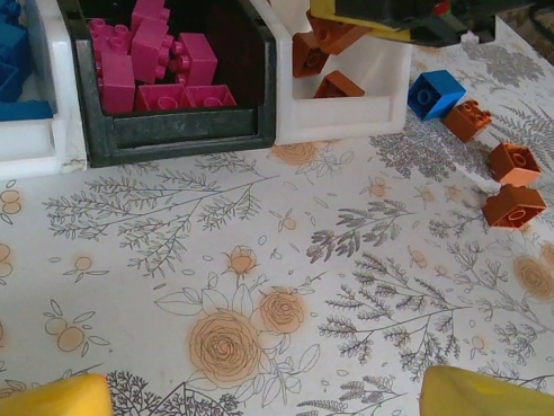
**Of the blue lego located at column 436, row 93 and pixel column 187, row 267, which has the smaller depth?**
Pixel column 187, row 267 is nearer the lens.

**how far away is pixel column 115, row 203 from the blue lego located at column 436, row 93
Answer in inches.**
Straight line: 12.0 in.

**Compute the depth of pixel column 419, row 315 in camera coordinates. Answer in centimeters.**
It's about 28.9 cm away.

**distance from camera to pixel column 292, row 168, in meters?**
It's about 0.330 m away.

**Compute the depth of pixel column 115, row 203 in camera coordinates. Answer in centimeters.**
The camera is 26.0 cm from pixel column 115, row 203.

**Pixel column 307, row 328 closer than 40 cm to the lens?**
Yes.

